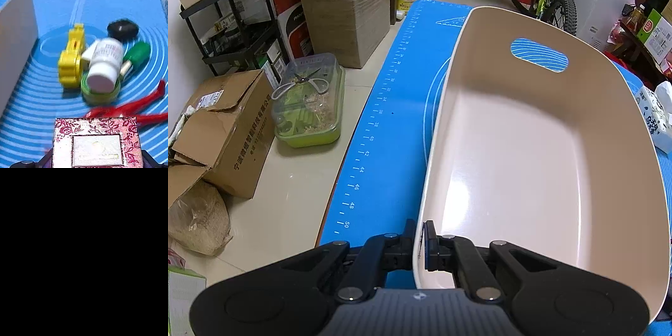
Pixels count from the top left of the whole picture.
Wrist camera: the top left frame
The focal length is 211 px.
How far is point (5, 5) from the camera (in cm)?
21.6
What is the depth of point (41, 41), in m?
0.36
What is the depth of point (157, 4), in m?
0.43
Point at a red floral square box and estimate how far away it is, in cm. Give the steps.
Position in the image: (96, 153)
Opposite edges: (52, 159), (142, 157)
Span in the image = √((142 - 52)² + (159 - 157)²) = 90 px
Physical span ≈ 5.0 cm
Depth = focal length × physical span / span in the image = 211 × 5.0 / 90 = 11.7 cm
